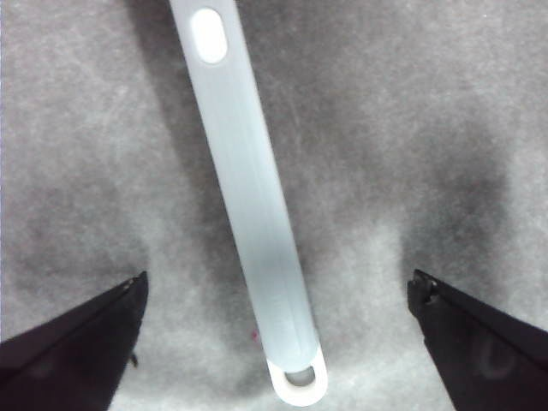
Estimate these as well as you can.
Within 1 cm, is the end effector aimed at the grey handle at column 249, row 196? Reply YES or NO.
NO

